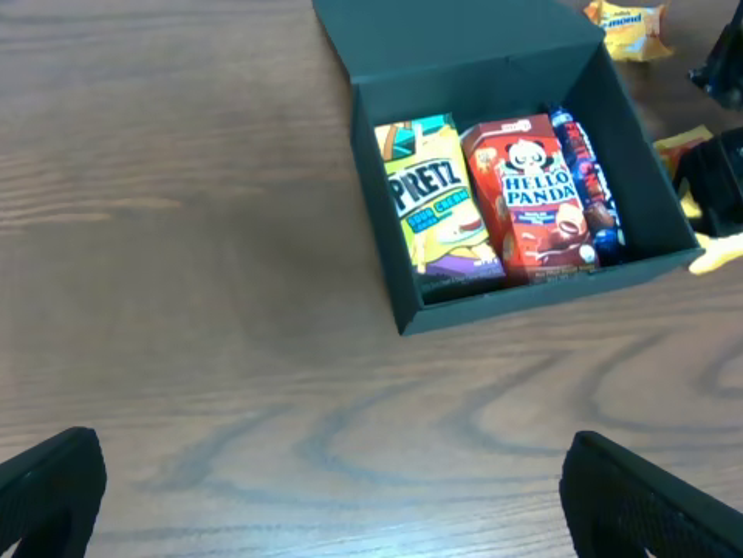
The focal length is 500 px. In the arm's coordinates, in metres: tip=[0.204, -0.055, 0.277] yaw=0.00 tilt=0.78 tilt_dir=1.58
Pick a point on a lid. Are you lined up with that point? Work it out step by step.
Lid: at (395, 36)
Where the gripper would land, going straight down: (327, 451)
Offset right in the image ~ 0.051 m
Offset up in the image ~ 0.320 m
Image right, in the arm's axes = (cos(yaw), sin(yaw)) = (cos(0.00), sin(0.00)) = (1.000, 0.000)
Image up, in the arm's axes = (-sin(yaw), cos(yaw)) = (0.000, 1.000)
Move = offset right * image right + offset up * image up = 0.051 * (1.000, 0.000) + 0.320 * (0.000, 1.000) = (0.051, 0.320) m
New position = tip + move = (0.204, -0.055) + (0.051, 0.320) = (0.255, 0.265) m
Distance to move = sqrt(0.051**2 + 0.320**2) = 0.324 m
Lined up (within 0.02 m)? 0.324 >= 0.02, so no
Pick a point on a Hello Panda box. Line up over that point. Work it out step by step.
Hello Panda box: at (513, 148)
Where the gripper would land, going straight down: (327, 451)
Offset right in the image ~ 0.140 m
Offset up in the image ~ 0.223 m
Image right, in the arm's axes = (cos(yaw), sin(yaw)) = (cos(0.00), sin(0.00)) = (1.000, 0.000)
Image up, in the arm's axes = (-sin(yaw), cos(yaw)) = (0.000, 1.000)
Move = offset right * image right + offset up * image up = 0.140 * (1.000, 0.000) + 0.223 * (0.000, 1.000) = (0.140, 0.223) m
New position = tip + move = (0.204, -0.055) + (0.140, 0.223) = (0.344, 0.168) m
Distance to move = sqrt(0.140**2 + 0.223**2) = 0.263 m
Lined up to begin with (within 0.02 m)? 0.263 >= 0.02, so no
